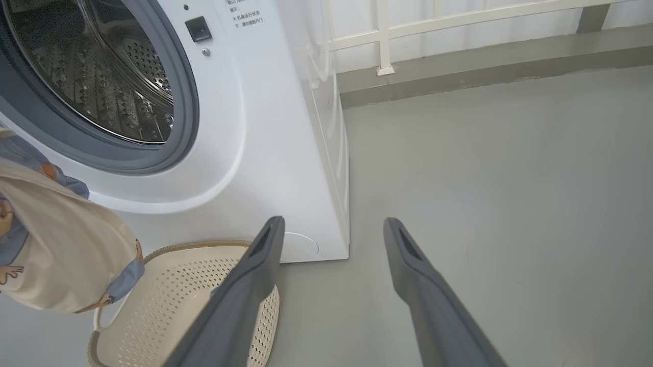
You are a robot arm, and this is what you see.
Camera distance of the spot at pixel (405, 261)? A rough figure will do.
0.08 meters.
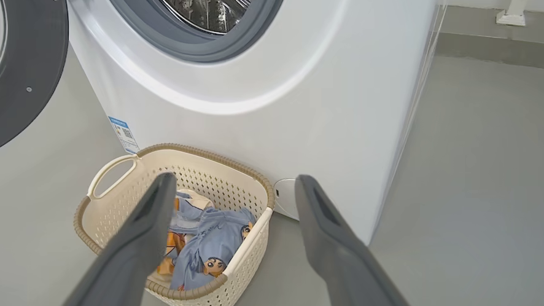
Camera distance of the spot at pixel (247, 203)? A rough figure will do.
0.52 meters.
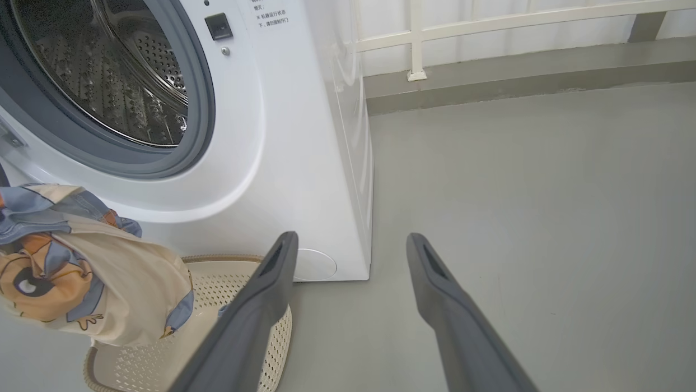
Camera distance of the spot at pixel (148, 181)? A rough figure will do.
0.41 meters.
